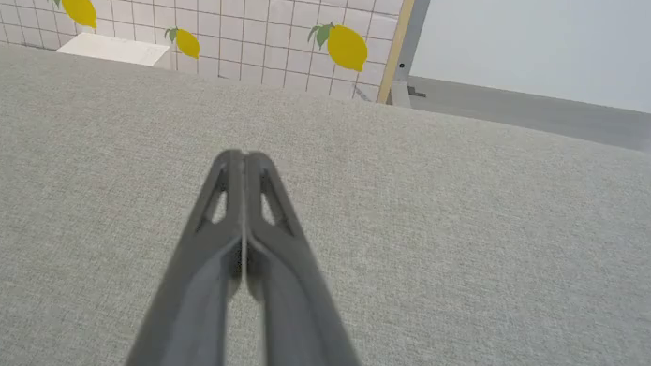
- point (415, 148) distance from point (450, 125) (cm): 6
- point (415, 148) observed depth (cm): 40
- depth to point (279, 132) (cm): 38
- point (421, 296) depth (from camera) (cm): 29
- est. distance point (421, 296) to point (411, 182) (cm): 10
